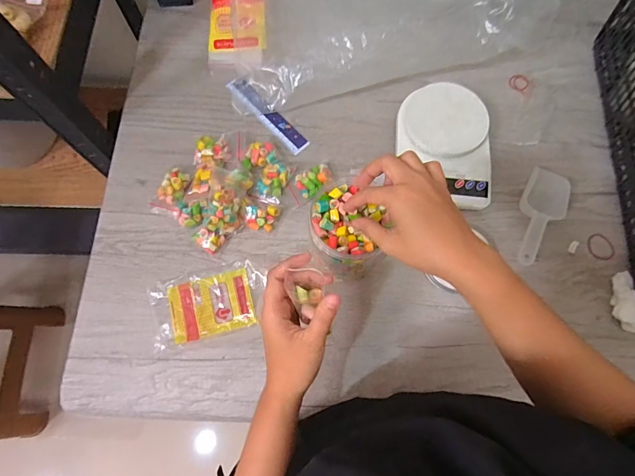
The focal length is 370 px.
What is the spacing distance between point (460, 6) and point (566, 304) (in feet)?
1.374

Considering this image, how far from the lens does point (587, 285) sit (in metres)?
0.492

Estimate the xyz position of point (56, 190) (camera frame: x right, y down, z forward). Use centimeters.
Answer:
(-58.7, -10.8, 84.1)

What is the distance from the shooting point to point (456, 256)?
0.285 meters

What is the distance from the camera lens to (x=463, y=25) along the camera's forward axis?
512 mm

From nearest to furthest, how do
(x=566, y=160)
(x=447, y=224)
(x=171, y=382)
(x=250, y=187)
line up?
(x=447, y=224) → (x=171, y=382) → (x=250, y=187) → (x=566, y=160)

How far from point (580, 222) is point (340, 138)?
0.353 meters

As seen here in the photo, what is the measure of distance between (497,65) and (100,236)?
64.4 cm

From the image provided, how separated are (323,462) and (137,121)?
20.51 inches

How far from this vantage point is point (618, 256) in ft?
1.633

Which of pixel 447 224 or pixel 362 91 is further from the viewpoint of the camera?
pixel 362 91

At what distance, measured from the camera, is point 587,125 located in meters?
0.565

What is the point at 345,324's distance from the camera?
46.5 centimetres

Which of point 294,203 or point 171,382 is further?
point 294,203

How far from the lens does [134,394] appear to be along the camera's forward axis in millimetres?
433

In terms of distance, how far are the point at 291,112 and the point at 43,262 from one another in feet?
3.939

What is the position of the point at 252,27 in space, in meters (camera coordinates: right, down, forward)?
(-0.099, -0.322, 0.573)

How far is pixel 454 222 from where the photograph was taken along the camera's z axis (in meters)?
0.292

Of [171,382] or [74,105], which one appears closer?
[171,382]

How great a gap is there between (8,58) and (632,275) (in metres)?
0.777

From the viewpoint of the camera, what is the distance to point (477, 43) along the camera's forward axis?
52.8 centimetres

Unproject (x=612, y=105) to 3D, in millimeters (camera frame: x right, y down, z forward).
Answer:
(424, -191, 537)

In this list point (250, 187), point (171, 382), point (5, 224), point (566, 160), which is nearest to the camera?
point (171, 382)
